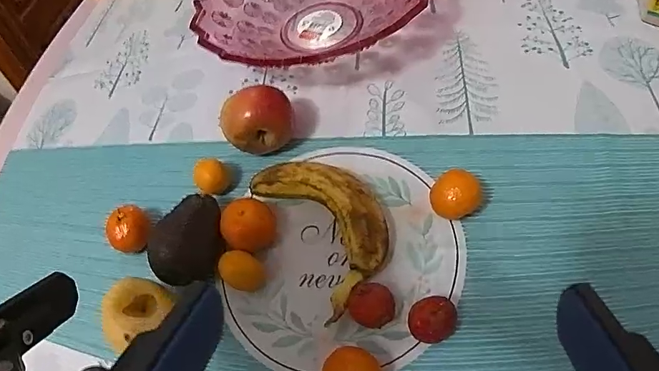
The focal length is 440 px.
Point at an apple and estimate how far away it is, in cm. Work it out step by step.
Pixel: (255, 120)
Endpoints: (256, 85), (256, 154)
Size in pixels = 154 - 85 = 69 px
True size ~ 6.1 cm
Depth = focal length * true size / size in pixels = 440 * 6.1 / 69 = 38.9 cm
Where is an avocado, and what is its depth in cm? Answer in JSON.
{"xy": [183, 250], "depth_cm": 30.5}
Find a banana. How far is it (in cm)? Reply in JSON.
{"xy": [362, 227], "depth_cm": 32.5}
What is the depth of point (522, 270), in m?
0.323
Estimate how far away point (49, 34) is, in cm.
120.9
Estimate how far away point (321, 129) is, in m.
0.416
